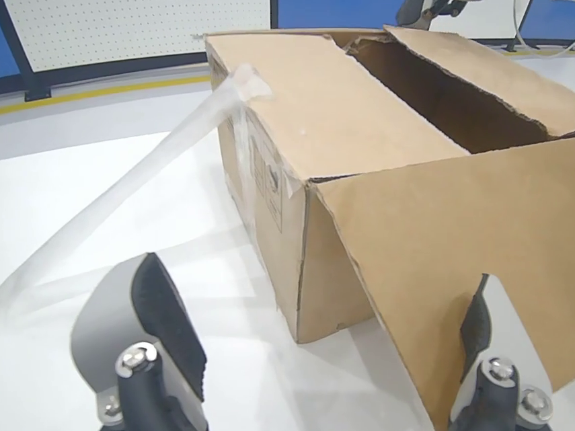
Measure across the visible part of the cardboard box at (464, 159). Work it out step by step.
Actual span ≈ 28.0 cm
Opposite edges: (358, 321), (525, 68)
Apparent span = √((525 − 358)² + (321 − 68)²) = 303 px
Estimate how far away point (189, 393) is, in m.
0.087
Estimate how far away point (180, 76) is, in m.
2.058
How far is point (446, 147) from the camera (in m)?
0.194
